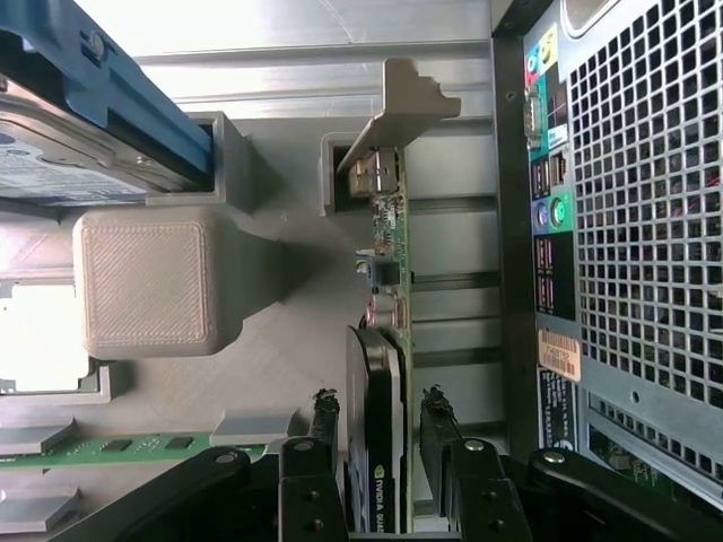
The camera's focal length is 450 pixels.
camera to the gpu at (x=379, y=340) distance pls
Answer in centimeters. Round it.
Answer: Its depth is about 16 cm.
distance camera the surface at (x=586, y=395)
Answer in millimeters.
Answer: Close to 205 mm.
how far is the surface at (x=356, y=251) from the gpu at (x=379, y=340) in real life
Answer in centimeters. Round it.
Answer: The distance is about 8 cm.
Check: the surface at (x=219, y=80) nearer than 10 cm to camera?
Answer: no
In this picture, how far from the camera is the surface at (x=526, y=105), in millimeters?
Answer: Somewhere near 205 mm.
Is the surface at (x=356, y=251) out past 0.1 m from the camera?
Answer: yes
